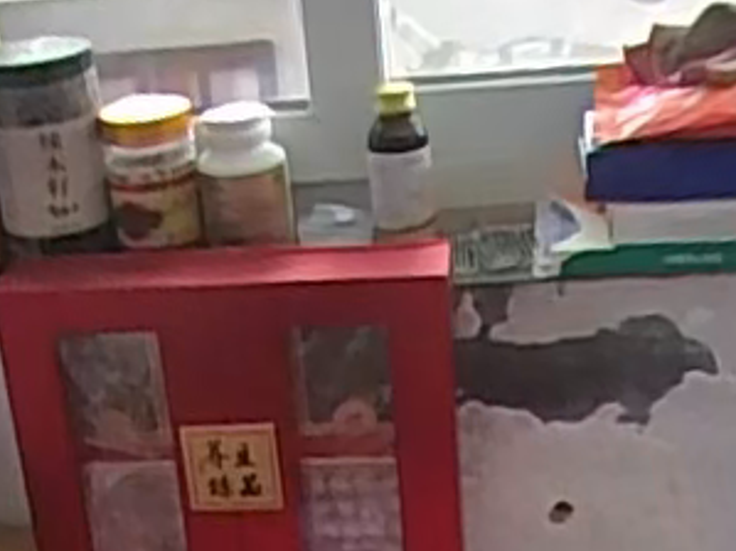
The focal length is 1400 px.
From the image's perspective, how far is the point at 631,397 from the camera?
1.044 m

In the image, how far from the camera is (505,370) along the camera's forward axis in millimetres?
1040

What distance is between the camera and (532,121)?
3.836ft

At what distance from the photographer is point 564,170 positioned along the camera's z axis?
1119mm

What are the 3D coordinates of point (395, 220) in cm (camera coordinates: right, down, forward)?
(2.0, -4.1, 105.9)

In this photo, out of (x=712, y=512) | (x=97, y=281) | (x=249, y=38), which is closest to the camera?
(x=97, y=281)

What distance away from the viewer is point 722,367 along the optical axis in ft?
3.339

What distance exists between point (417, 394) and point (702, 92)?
0.939ft

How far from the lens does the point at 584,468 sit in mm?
1068

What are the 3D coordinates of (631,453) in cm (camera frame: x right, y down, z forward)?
(19.5, 13.3, 105.6)

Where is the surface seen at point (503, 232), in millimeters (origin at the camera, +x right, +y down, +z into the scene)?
(105, -33, 1105)

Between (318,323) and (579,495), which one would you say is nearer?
(318,323)

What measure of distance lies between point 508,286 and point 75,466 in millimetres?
343

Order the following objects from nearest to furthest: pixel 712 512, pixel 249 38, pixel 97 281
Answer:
pixel 97 281, pixel 712 512, pixel 249 38

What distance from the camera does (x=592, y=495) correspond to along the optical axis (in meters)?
1.074

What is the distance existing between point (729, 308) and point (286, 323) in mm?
309

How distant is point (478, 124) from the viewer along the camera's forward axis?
1160 mm

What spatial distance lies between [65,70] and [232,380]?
262mm

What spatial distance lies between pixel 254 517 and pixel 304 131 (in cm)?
29.7

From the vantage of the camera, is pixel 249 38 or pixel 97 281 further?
pixel 249 38

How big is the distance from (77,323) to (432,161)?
289 millimetres

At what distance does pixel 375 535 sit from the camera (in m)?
1.045
